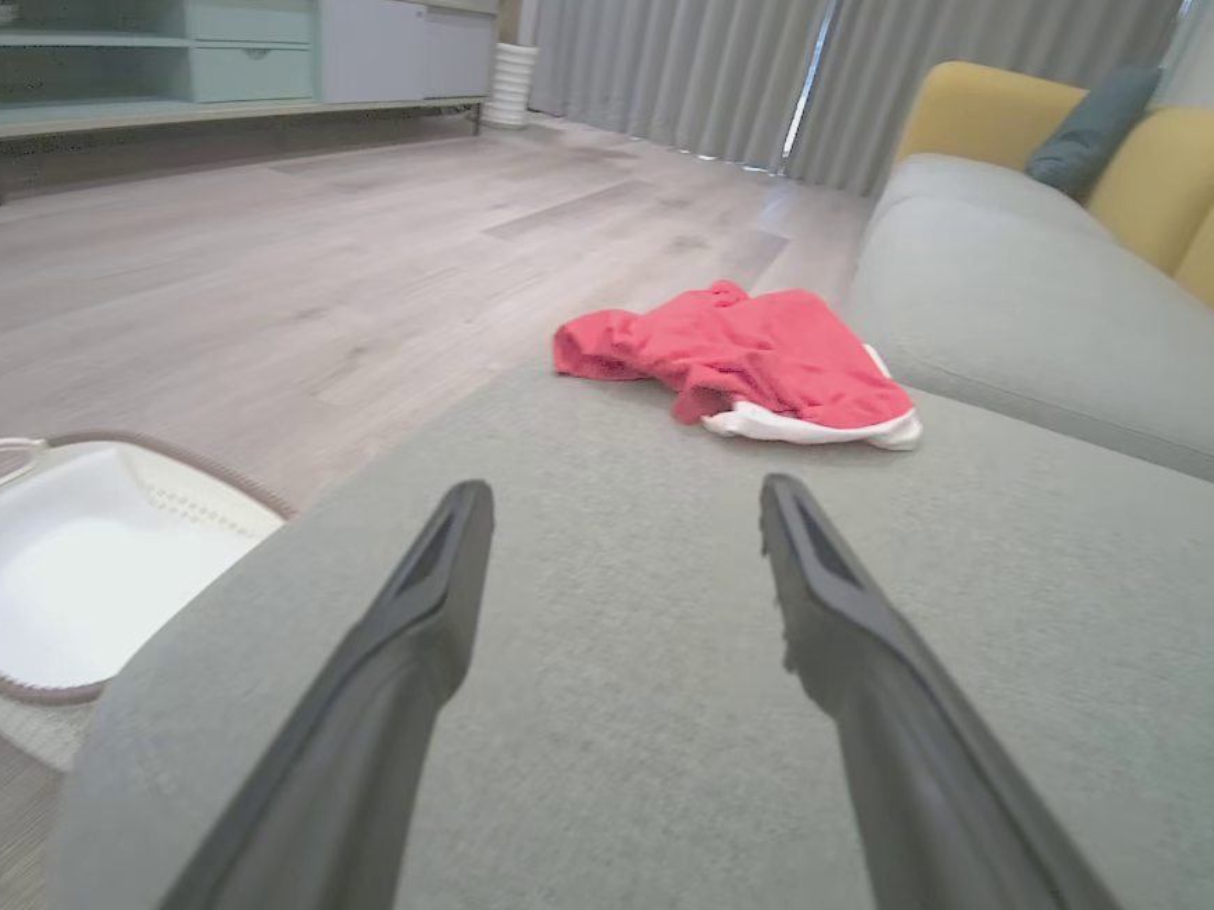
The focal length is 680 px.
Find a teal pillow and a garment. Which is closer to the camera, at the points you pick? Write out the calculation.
Teal pillow: pixel (1089, 125), depth ~ 206.7 cm
Garment: pixel (756, 353), depth ~ 40.1 cm
Depths: 40.1 < 206.7
Closer to the camera: garment
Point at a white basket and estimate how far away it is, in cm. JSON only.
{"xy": [192, 523], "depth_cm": 62.8}
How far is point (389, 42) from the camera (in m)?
2.298
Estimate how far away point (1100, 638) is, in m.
0.282
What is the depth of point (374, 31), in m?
2.220
